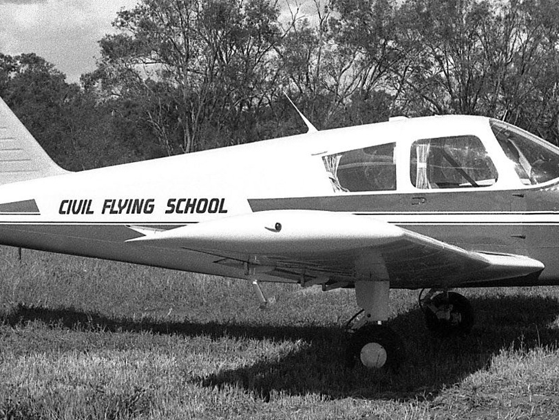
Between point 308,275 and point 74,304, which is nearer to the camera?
point 308,275

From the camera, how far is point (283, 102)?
3917 cm

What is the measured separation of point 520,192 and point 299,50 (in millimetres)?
32617

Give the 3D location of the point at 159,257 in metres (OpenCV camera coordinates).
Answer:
(-1.18, 0.47, 9.09)

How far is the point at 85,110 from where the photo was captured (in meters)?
40.9

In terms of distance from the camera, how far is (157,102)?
3910cm

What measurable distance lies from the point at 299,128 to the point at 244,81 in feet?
16.4

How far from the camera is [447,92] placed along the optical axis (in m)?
40.7

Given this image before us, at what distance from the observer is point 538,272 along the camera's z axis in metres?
8.00

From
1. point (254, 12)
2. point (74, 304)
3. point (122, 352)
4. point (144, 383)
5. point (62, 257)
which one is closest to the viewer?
point (144, 383)

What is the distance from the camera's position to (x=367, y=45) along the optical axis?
1593 inches

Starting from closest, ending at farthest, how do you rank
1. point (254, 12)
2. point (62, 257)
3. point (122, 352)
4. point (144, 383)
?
1. point (144, 383)
2. point (122, 352)
3. point (62, 257)
4. point (254, 12)

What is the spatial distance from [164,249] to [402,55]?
33.0 meters

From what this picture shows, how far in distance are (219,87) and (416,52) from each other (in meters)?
8.93

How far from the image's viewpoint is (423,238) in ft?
21.5

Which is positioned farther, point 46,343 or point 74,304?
point 74,304

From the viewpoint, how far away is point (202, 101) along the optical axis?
128 ft

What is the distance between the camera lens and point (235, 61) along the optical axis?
3962 centimetres

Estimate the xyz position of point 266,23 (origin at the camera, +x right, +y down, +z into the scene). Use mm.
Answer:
(-546, -8111, 40038)

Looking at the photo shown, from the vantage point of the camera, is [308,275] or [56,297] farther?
[56,297]

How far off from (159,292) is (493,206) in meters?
5.44

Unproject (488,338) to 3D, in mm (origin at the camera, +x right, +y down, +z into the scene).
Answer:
(2151, 1324, 9387)

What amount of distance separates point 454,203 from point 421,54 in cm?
3367
